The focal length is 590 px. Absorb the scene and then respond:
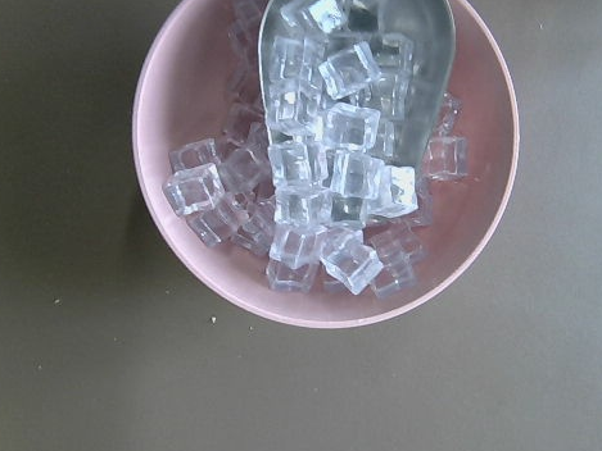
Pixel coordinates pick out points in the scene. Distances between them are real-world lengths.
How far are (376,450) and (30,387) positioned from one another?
230 millimetres

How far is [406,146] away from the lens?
31.5cm

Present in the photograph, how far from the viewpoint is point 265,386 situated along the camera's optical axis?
0.397m

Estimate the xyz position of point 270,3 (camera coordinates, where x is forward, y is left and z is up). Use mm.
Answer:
(283, 15, 107)

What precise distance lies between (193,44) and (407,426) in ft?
0.938

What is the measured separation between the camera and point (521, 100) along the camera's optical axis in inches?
16.24

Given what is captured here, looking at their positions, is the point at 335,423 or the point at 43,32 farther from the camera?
the point at 335,423

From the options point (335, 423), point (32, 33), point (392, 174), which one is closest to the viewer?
point (392, 174)

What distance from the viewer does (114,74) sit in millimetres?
376

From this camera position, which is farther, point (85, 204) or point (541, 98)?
point (541, 98)

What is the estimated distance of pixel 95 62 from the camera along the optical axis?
0.374 meters

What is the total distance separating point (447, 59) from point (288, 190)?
104mm

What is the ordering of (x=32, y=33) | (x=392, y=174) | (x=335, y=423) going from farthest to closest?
(x=335, y=423) > (x=32, y=33) > (x=392, y=174)

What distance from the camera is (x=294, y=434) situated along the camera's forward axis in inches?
15.79

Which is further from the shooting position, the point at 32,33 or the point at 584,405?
the point at 584,405

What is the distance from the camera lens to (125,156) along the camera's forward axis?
0.379 metres

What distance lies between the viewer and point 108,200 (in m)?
0.378

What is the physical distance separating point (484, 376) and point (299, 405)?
13.2 centimetres

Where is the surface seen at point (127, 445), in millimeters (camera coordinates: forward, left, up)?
(387, 111, -142)

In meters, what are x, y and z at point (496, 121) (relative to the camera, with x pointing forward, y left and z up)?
(0.326, -0.108, 0.058)

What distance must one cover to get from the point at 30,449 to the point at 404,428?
0.244 meters

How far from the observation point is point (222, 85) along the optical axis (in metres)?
0.363

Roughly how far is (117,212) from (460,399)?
0.869 feet
